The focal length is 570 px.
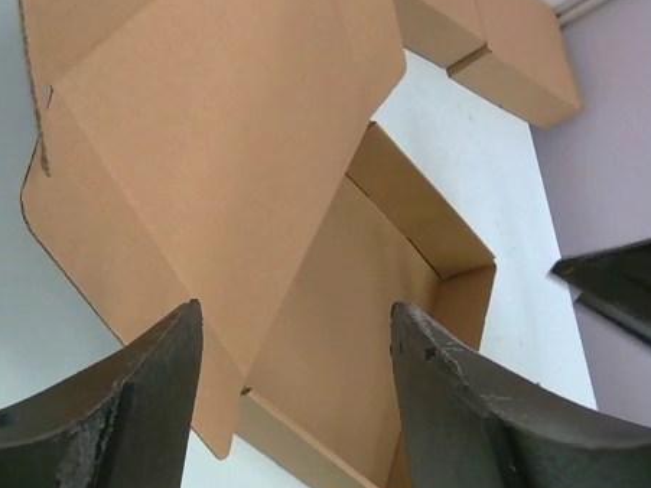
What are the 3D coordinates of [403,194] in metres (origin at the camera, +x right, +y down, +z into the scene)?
(0.071, -0.045, 0.520)

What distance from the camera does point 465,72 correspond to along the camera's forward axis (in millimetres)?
716

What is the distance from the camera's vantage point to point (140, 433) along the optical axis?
0.093 m

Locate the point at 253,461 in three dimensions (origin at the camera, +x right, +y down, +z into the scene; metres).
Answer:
(-0.048, 0.143, 0.366)

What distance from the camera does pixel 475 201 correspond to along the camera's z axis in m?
0.673

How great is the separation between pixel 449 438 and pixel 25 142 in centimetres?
31.6

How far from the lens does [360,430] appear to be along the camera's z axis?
438mm

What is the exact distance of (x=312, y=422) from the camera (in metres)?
0.407

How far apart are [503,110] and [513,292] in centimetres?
28.4

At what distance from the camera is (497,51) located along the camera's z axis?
69.6 centimetres

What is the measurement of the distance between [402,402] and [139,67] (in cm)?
17.3

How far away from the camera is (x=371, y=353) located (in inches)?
18.62

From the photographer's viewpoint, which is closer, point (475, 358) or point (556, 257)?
point (475, 358)

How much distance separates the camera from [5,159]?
31.1 cm

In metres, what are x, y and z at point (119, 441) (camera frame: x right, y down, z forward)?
(-0.031, 0.029, 0.082)

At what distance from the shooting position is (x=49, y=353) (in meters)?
0.297

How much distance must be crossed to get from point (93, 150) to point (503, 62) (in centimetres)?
61.5

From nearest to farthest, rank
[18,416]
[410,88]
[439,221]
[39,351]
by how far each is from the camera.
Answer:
[18,416]
[39,351]
[439,221]
[410,88]

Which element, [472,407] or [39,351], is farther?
[39,351]

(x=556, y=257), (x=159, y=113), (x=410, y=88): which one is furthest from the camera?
(x=556, y=257)

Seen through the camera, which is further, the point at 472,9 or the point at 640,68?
the point at 640,68

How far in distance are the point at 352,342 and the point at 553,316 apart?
0.372 m

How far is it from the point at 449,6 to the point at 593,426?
644 millimetres
